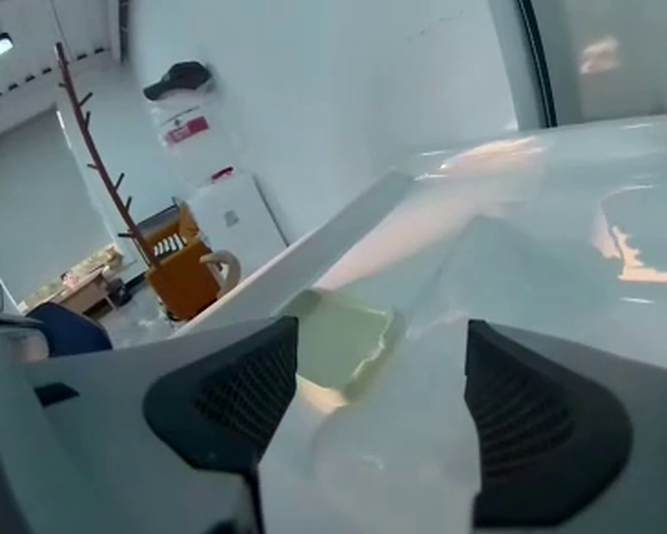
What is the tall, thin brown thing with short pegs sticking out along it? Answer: It looks like a wooden coat stand.
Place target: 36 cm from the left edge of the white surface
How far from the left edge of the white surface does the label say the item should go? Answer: The label says it should go 36 cm from the left edge.
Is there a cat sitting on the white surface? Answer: No, there isn't.
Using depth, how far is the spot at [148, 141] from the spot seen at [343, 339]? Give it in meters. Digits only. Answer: 4.296
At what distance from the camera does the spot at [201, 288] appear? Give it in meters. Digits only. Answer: 1.855
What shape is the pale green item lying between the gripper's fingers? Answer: It is roughly rectangular with rounded corners.
